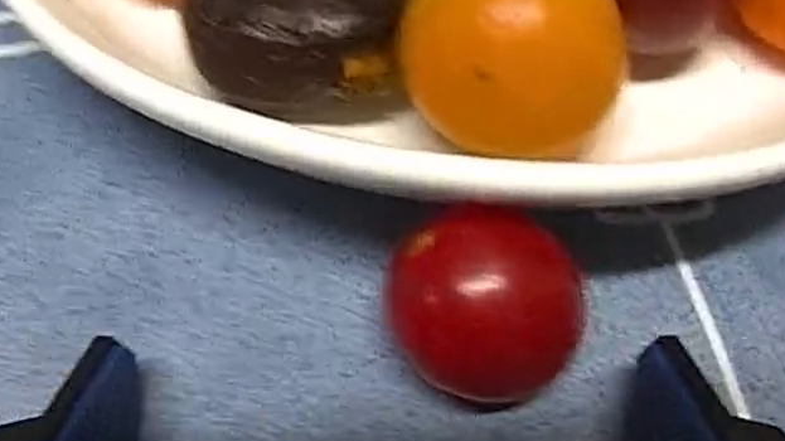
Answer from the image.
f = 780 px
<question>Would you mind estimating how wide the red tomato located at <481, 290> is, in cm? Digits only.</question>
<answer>2.8</answer>
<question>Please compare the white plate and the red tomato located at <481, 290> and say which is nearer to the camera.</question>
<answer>red tomato</answer>
